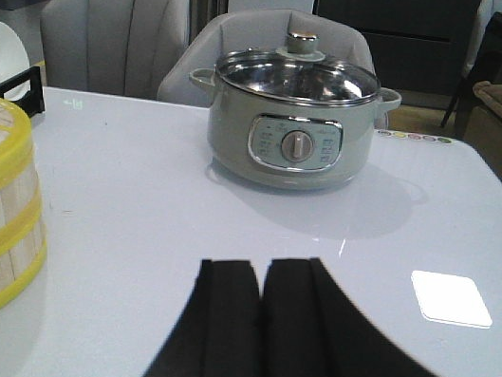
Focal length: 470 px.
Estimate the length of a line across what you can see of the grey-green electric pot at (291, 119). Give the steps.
Real size ≈ 18.5 cm
Endpoints: (285, 188), (298, 54)
Apparent size = √((298 - 285)² + (188 - 54)²) = 135 px
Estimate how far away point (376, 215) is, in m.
0.63
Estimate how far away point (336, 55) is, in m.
1.00
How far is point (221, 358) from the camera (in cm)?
8.2
